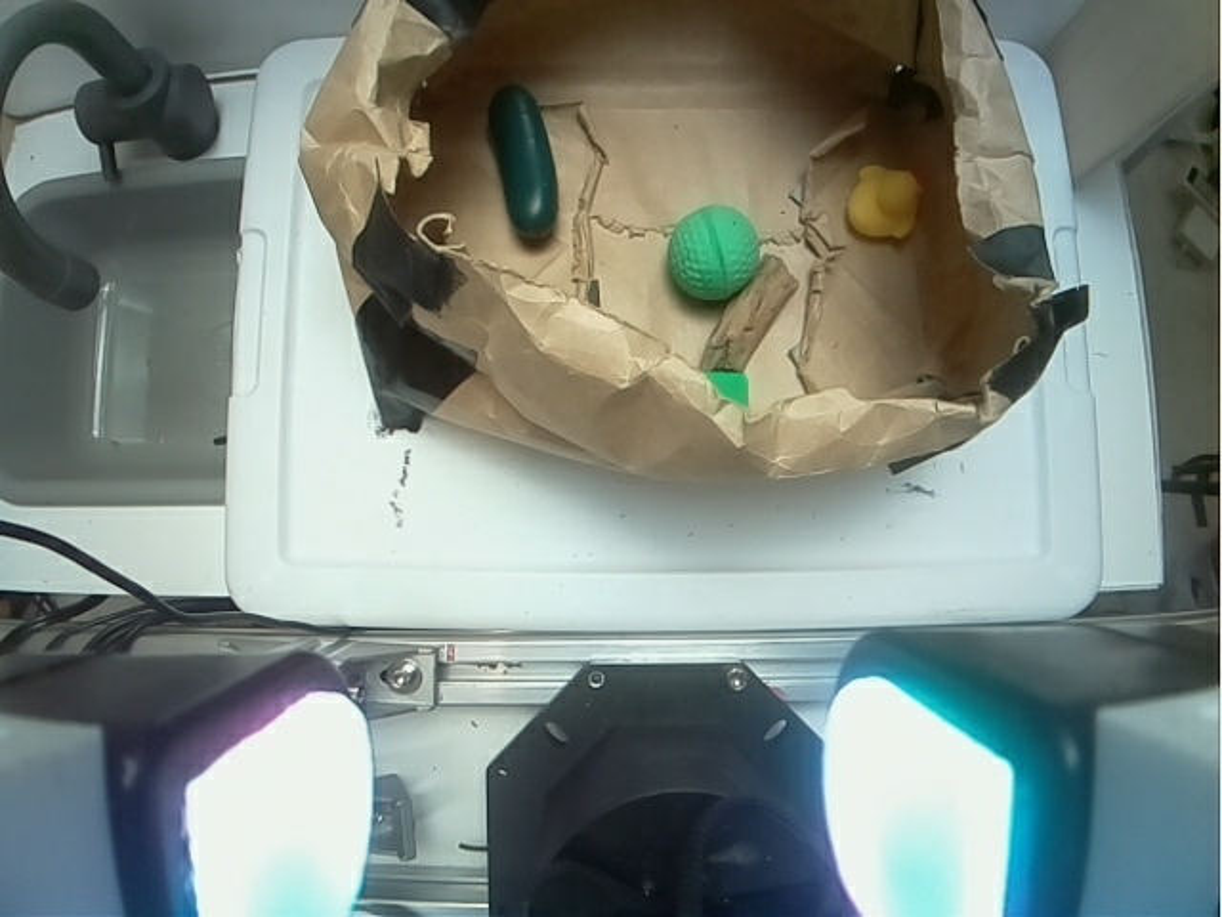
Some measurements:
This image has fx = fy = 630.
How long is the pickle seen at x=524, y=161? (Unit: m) 0.07 meters
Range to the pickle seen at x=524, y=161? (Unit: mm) 279 millimeters
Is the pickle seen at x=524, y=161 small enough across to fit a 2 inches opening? yes
